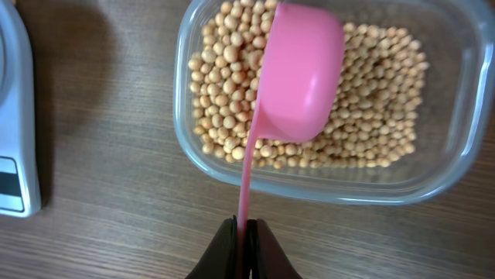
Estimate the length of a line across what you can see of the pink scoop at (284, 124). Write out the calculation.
Real size ≈ 3.1 cm
Edge pixels: (254, 118), (319, 131)
Apparent size = √((319 - 254)² + (131 - 118)²) = 66 px
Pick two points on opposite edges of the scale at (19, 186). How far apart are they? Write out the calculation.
Real size ≈ 18.0 cm
Edge pixels: (20, 18), (20, 216)
Apparent size = 216 - 18 = 198 px
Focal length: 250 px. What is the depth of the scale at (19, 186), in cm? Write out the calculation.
Depth = focal length × real size / apparent size = 250 × 18.0 / 198 = 22.7 cm
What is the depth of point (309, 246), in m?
0.215
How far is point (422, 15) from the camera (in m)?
0.131
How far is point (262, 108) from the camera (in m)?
0.113
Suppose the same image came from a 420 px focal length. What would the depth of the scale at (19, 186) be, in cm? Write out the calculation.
Depth = focal length × real size / apparent size = 420 × 18.0 / 198 = 38.2 cm
